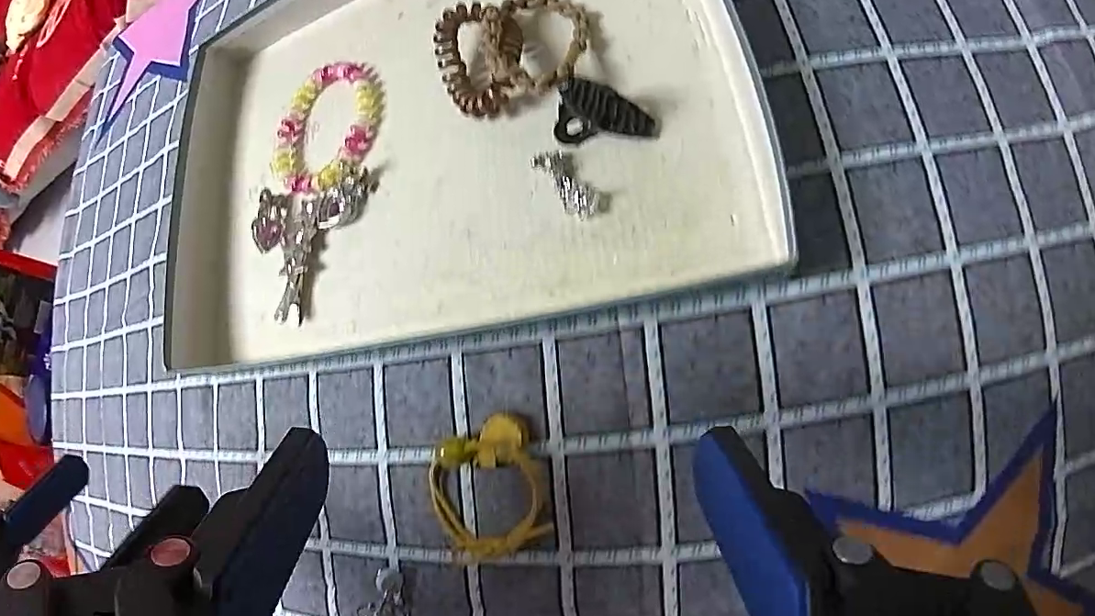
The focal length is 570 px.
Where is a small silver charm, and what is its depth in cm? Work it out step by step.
Location: (582, 203)
Opposite edges: (538, 154), (597, 213)
Size in the image = √((597 - 538)² + (213 - 154)²) = 83 px
Real size ≈ 3.3 cm
Distance from the camera = focal length × real size / size in the image = 570 × 3.3 / 83 = 22.7 cm
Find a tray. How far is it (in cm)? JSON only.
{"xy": [465, 240], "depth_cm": 22.6}
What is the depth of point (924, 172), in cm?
16.1
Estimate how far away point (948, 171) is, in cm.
15.7
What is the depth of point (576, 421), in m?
0.199
